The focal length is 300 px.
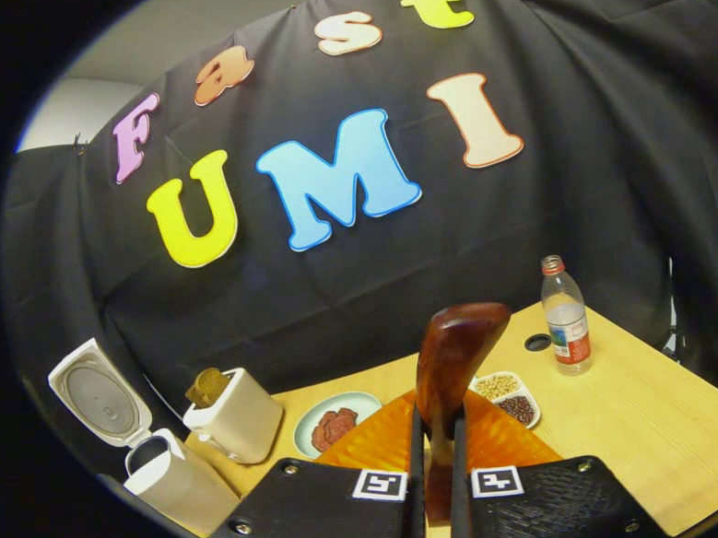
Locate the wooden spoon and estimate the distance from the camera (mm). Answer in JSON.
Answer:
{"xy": [452, 361], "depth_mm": 86}

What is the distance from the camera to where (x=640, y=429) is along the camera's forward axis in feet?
0.622

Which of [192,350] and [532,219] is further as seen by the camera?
[192,350]

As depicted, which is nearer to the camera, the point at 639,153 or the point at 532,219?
the point at 639,153

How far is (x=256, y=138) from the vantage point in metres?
0.733

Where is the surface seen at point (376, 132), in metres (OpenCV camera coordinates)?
(0.026, -0.396, 0.693)

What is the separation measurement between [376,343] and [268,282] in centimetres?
35.9

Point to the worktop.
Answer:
(673, 444)

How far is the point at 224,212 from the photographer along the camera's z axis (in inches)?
30.69

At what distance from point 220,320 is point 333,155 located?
25.44 inches

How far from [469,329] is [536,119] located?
0.829m

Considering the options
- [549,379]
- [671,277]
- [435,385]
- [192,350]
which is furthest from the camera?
[192,350]

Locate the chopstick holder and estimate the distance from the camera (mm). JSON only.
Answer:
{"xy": [235, 426], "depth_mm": 498}

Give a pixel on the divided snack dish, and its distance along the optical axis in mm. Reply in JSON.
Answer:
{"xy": [512, 398], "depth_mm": 379}

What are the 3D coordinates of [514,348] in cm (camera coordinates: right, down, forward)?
(29.9, 18.5, 51.0)

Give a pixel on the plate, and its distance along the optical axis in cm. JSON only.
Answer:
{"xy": [306, 433], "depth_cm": 53.3}

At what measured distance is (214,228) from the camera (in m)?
0.792

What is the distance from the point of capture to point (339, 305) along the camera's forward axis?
80.4cm

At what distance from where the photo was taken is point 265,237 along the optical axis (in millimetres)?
790

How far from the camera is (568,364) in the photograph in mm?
354

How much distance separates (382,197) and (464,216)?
8.46 inches

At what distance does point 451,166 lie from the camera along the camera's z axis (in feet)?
2.233

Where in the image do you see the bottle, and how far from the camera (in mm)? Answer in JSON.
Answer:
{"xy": [567, 320], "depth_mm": 333}
